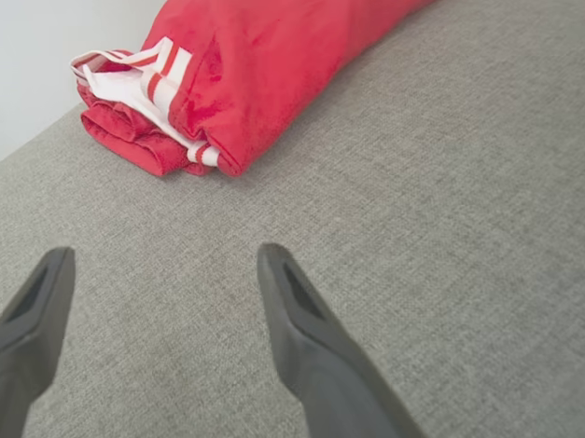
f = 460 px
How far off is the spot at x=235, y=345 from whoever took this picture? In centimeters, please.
Around 14.7 centimetres.
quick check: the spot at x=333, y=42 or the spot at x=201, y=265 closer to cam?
The spot at x=201, y=265 is nearer.
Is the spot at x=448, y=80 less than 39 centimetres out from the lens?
yes
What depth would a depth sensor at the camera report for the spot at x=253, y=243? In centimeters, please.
That's 17.7 centimetres.
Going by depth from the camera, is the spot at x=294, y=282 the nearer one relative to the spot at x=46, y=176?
yes
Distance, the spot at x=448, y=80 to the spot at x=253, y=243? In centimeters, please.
Somewhere around 11.9 centimetres.
